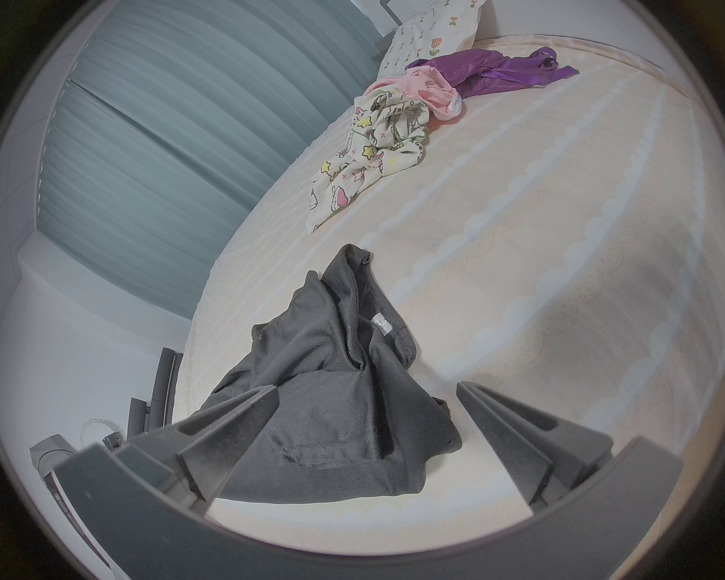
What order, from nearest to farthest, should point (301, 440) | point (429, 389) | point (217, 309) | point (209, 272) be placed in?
point (429, 389) → point (301, 440) → point (217, 309) → point (209, 272)

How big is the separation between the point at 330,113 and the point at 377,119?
1330mm

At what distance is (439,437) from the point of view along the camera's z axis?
0.287 feet

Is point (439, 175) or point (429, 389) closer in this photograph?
point (429, 389)

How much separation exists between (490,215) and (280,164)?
158.0cm

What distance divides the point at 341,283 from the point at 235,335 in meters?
0.328

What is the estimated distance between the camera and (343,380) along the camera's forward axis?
0.487 feet

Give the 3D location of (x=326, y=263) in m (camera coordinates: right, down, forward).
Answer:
(-0.047, -0.036, 0.254)

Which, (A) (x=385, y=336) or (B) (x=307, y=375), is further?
(B) (x=307, y=375)

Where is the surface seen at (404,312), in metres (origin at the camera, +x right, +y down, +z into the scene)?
(0.034, 0.017, 0.154)

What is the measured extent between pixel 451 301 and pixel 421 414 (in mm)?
78

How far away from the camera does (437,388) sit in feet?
0.374

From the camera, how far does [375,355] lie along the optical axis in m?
0.143

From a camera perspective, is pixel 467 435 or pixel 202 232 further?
pixel 202 232

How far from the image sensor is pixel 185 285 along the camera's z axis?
1644mm

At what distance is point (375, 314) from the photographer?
0.171 metres

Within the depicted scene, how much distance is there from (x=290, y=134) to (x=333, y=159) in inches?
50.72

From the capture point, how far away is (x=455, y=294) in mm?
134

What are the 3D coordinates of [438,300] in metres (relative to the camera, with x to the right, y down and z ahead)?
(0.058, 0.007, 0.141)

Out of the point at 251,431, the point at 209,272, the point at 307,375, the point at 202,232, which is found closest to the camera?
the point at 251,431

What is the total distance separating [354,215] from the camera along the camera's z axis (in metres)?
0.263

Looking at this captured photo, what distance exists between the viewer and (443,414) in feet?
0.302

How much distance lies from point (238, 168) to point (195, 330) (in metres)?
1.169
